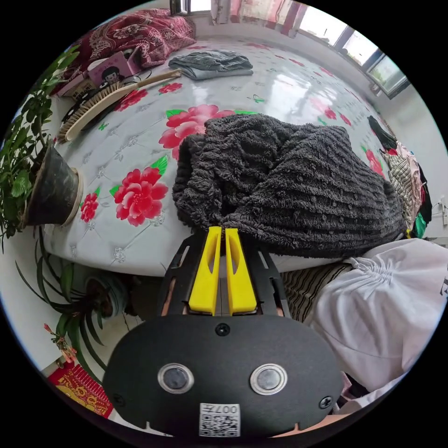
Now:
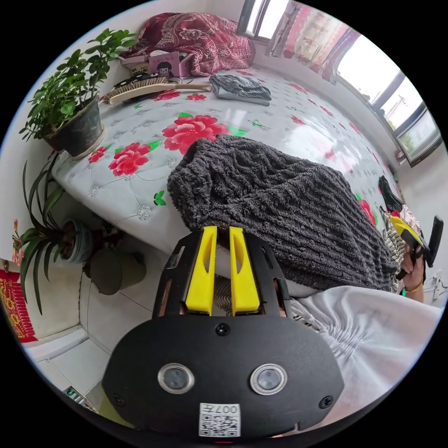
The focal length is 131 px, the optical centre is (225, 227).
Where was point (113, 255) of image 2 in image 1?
[152, 287]
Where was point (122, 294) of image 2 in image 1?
hidden
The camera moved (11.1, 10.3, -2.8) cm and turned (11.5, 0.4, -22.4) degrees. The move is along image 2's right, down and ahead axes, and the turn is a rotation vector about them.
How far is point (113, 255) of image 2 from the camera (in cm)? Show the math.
In image 1: (152, 287)
Lens distortion: too large to triangulate
Estimated depth ~ 56.8 cm
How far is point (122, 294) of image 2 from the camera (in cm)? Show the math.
In image 1: hidden, so can't triangulate
Estimated depth ~ 81.8 cm
